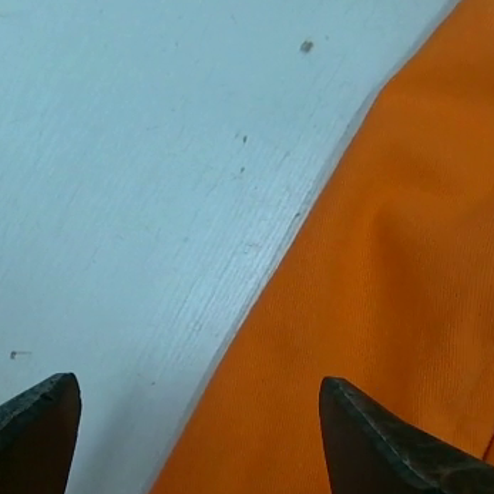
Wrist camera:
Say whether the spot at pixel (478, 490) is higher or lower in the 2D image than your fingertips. Lower
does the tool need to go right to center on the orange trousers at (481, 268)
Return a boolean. True
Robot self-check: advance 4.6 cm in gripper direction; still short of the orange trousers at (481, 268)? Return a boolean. True
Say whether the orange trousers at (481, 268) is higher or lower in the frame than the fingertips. Higher
